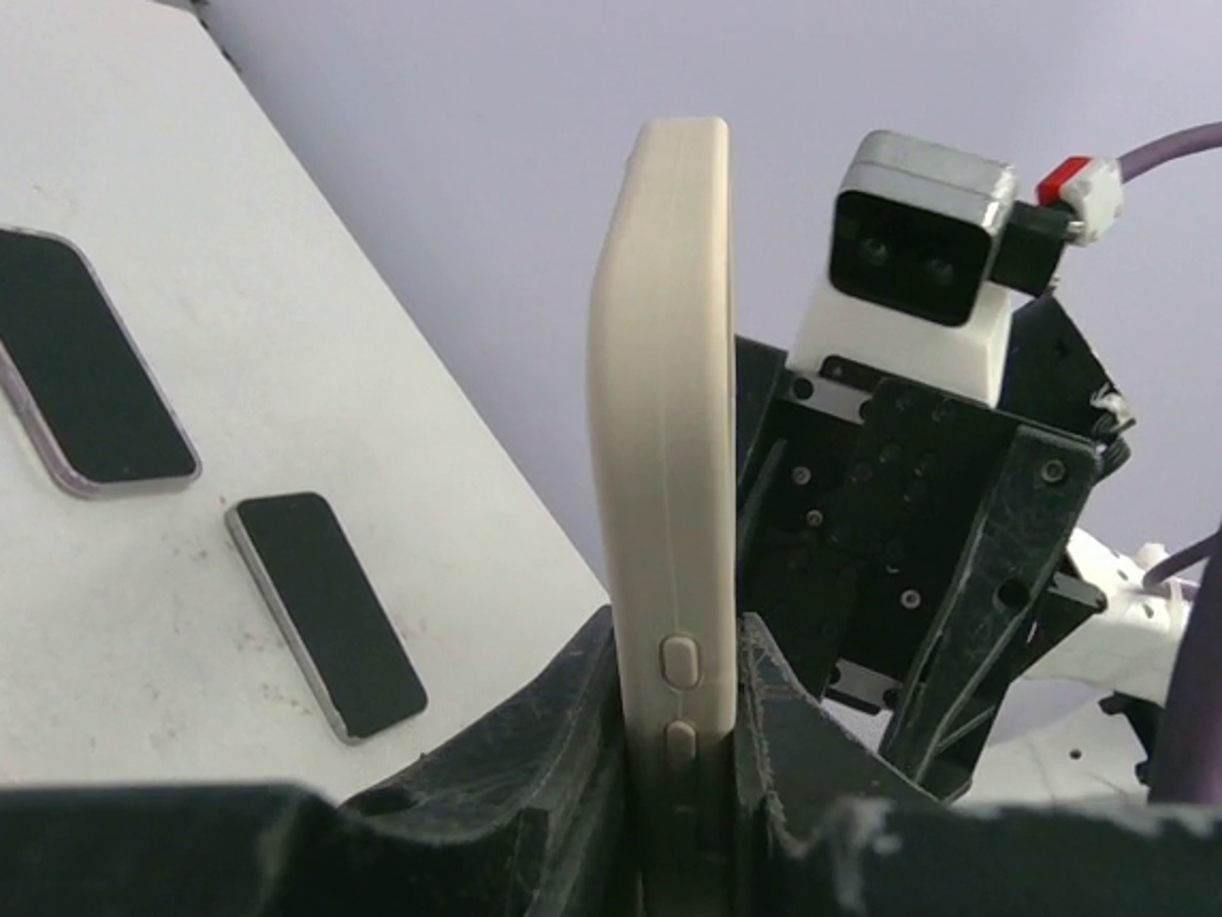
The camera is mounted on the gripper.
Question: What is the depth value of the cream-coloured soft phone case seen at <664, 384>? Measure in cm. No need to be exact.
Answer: The cream-coloured soft phone case seen at <664, 384> appears at a camera distance of 7 cm.

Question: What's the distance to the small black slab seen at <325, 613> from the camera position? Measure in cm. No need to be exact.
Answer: In this image, the depth of the small black slab seen at <325, 613> is roughly 51 cm.

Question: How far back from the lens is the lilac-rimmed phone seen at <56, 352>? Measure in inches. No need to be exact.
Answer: The depth of the lilac-rimmed phone seen at <56, 352> is 17 in.

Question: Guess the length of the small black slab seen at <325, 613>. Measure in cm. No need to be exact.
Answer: Judging from the image, the small black slab seen at <325, 613> is about 14 cm long.

